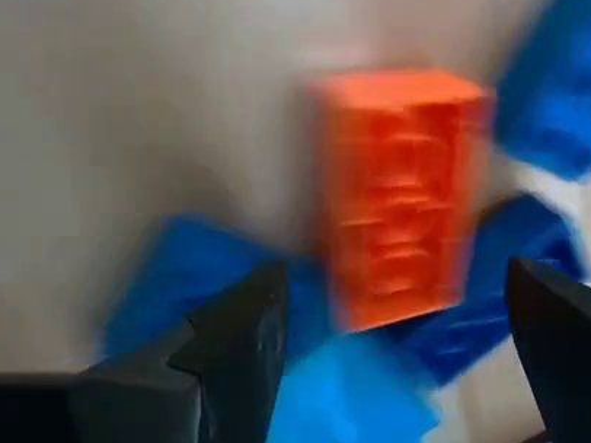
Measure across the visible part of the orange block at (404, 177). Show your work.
Actual size: about 6.7 cm
Opposite edges: (404, 69), (406, 318)
Apparent size = sqrt((406 - 404)^2 + (318 - 69)^2) = 249 px
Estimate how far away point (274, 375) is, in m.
0.092
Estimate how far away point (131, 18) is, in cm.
9.4
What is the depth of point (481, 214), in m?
0.157
